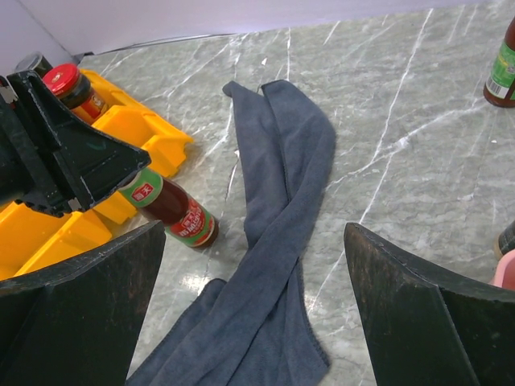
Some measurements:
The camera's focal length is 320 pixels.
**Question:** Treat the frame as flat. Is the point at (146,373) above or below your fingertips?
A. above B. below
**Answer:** B

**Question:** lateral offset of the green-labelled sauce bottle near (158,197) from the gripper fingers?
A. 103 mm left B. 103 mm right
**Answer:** A

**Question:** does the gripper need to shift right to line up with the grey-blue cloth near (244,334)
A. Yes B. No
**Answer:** B

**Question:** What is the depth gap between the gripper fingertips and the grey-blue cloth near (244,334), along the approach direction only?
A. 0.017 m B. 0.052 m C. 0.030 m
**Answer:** A

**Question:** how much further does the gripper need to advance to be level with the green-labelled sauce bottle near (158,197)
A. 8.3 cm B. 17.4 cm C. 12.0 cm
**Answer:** C

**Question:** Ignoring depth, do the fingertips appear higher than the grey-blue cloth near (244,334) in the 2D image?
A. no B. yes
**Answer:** B

